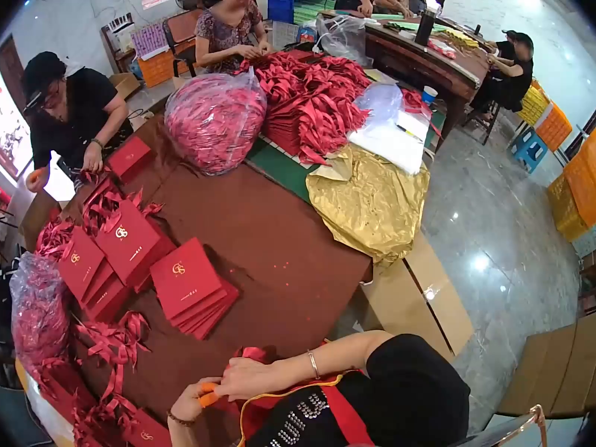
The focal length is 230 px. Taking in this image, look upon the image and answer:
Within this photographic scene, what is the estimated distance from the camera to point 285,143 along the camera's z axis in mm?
646

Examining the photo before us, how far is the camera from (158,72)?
1866 millimetres

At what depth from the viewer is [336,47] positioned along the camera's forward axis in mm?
987

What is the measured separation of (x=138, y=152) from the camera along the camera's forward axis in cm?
60.7

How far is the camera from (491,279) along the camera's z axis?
3.420ft

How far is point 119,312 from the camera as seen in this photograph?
1.352ft

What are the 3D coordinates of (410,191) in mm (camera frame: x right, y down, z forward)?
(336, -96, 622)

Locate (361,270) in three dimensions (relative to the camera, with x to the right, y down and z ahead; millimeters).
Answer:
(148, 109, 516)

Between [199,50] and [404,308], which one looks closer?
[404,308]

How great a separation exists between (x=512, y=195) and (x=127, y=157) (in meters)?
2.645

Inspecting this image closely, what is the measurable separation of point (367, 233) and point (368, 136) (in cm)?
35.2

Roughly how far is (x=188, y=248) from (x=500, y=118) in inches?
148.59

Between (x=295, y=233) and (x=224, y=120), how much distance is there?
358mm

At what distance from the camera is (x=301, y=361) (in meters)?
0.324

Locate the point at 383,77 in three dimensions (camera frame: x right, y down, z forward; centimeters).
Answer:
(47.1, -81.1, 102.2)

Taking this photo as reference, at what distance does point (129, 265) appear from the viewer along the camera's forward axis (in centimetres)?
40.5

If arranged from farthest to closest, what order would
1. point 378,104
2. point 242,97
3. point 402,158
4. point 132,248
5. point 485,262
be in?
1. point 485,262
2. point 378,104
3. point 402,158
4. point 242,97
5. point 132,248

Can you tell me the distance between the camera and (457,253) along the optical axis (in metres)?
1.155

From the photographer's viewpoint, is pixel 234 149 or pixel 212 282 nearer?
pixel 212 282

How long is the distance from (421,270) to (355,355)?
2.026 feet

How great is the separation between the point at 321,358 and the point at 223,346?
0.717ft

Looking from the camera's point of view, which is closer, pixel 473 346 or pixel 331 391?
pixel 331 391

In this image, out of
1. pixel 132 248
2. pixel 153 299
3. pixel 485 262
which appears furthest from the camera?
pixel 485 262
